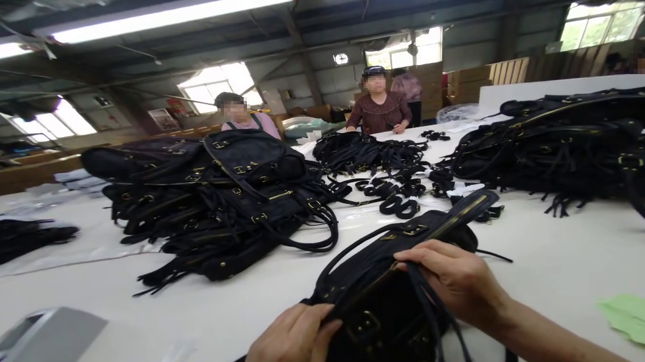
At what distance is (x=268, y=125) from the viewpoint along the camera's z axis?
1586 millimetres

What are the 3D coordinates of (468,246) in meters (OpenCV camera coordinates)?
(0.216, 0.129, 0.288)

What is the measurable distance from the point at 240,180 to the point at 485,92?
168.2 cm

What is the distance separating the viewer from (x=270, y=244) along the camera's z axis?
552 mm

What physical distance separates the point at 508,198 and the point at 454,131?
0.927 meters

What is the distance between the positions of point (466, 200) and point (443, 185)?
1.062 feet

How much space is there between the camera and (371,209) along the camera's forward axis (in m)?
0.629

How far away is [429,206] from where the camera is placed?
568 millimetres

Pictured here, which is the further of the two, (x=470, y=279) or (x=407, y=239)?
(x=407, y=239)

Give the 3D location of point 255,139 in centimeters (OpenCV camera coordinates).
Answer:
(-22.5, -19.2, 73.0)

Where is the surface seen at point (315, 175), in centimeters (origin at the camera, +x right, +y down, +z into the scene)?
(-2.3, -3.0, 76.6)

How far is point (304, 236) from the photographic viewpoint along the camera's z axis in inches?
22.40

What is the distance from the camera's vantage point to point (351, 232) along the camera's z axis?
0.563 meters

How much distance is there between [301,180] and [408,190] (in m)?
0.346

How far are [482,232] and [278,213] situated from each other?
0.512 m

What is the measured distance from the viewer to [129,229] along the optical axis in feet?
2.748

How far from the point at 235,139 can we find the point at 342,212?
0.479 metres

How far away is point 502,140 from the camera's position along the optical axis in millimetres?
531

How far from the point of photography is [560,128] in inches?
17.45
